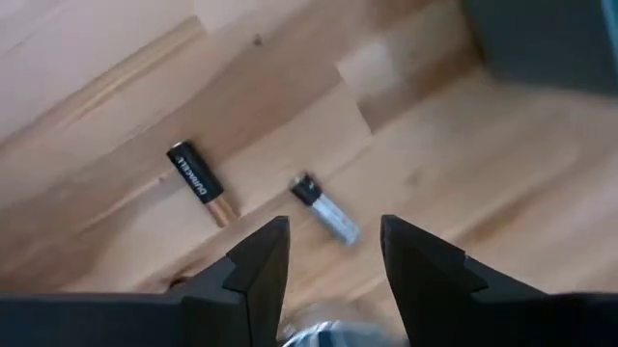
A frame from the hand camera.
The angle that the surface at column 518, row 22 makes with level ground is 78 deg.
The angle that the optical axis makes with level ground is 73 deg.
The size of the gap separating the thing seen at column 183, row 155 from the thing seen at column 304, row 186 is 1.4 inches.
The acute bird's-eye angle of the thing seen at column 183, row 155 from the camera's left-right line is 64 deg.
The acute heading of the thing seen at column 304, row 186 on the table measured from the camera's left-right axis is 48 deg.
